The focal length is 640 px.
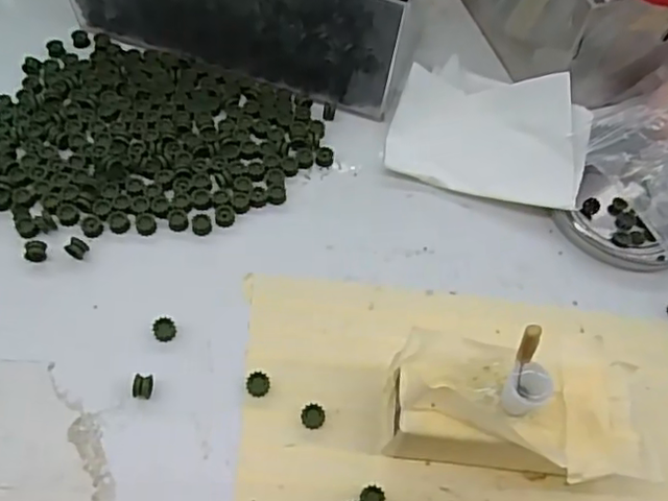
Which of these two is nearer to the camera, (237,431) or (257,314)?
(237,431)

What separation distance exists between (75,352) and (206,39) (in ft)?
0.548

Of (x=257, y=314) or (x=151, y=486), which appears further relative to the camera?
(x=257, y=314)

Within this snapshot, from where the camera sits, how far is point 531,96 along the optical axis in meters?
0.306

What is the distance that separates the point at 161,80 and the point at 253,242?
0.103 meters

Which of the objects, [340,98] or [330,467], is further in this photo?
[340,98]

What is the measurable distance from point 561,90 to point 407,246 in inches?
4.18

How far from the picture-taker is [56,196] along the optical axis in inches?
10.94

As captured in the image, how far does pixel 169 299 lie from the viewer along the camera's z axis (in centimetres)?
26.3

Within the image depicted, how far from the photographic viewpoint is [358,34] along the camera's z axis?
31.7 cm

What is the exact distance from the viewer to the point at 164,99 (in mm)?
312

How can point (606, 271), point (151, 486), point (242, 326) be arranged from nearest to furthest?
point (151, 486) < point (242, 326) < point (606, 271)

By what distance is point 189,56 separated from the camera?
12.96 inches

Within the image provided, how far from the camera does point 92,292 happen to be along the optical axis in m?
0.262

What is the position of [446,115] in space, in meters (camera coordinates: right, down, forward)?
(0.055, -0.066, 0.312)

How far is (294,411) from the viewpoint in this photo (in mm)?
242

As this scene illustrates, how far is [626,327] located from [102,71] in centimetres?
27.2

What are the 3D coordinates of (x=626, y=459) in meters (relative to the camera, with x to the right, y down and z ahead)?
(0.095, 0.068, 0.207)

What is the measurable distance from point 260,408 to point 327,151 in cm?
12.6

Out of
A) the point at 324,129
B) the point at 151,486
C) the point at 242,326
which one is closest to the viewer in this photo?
the point at 151,486

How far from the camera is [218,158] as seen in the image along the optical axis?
0.969 ft

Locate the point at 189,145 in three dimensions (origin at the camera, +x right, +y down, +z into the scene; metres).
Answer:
(-0.067, -0.049, 0.298)

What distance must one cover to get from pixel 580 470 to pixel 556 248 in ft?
0.374
